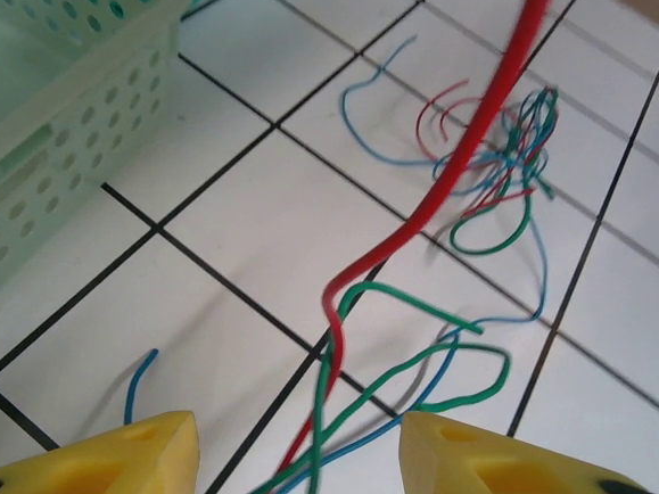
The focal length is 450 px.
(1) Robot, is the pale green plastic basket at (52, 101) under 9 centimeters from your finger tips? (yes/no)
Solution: No.
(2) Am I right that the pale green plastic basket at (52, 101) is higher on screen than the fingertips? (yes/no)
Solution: Yes.
